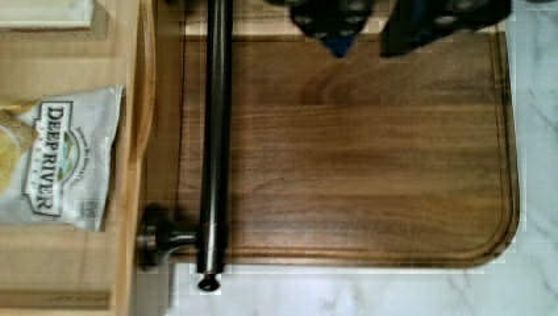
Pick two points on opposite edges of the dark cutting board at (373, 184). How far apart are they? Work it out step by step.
Real size ≈ 21.8 cm
Edges: (373, 37), (373, 265)
Size in the image = 265 - 37 = 228 px
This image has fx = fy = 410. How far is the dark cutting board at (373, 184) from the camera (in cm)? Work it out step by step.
Distance from the camera = focal length · real size / size in the image = 410 · 21.8 / 228 = 39.2 cm
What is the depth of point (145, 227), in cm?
29.1
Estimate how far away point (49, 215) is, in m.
0.339
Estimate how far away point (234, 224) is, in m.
0.376
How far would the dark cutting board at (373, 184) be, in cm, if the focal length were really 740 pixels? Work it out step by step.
Distance from the camera = focal length · real size / size in the image = 740 · 21.8 / 228 = 70.8 cm
